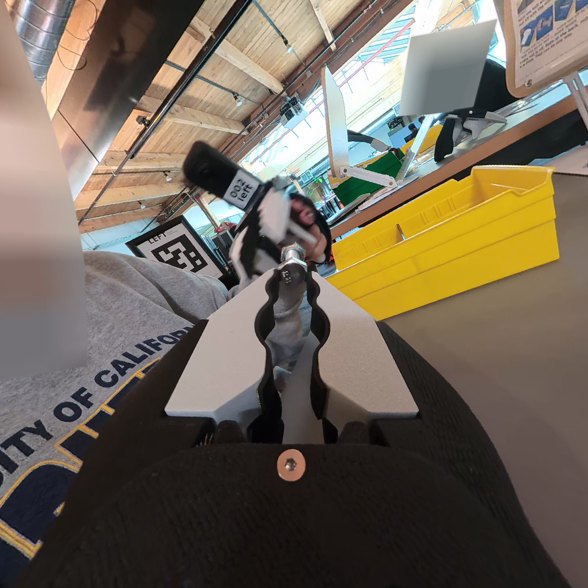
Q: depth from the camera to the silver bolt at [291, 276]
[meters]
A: around 0.147 m
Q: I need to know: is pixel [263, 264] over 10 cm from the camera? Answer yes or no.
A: yes
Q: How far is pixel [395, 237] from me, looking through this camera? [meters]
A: around 0.486 m
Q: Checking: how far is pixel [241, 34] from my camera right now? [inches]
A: around 140.6 in
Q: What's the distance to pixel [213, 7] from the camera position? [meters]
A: around 2.927 m
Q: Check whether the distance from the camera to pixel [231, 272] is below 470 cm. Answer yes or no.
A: yes
